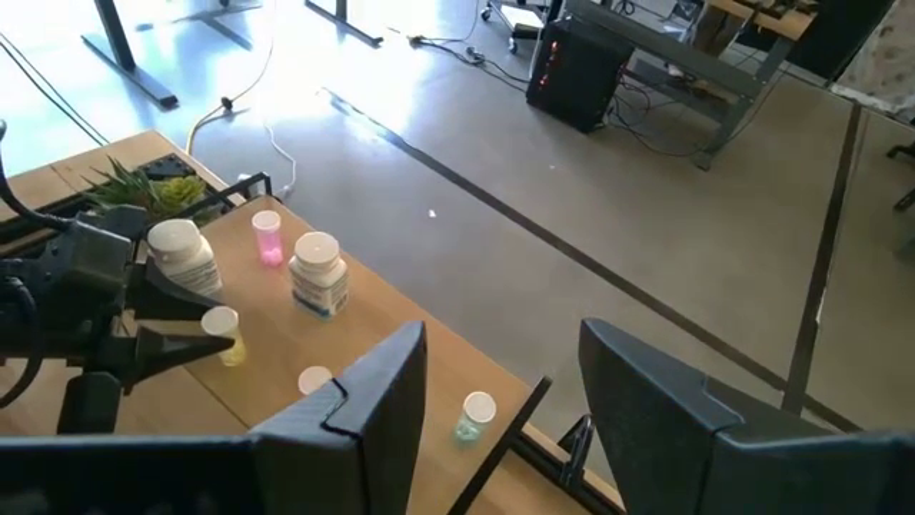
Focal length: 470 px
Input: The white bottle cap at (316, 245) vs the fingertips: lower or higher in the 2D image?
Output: higher
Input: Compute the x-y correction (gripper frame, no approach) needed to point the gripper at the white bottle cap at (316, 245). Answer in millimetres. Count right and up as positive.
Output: [-148, -82]
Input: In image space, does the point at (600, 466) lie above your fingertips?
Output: no
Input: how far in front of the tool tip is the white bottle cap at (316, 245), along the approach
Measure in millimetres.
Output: 308
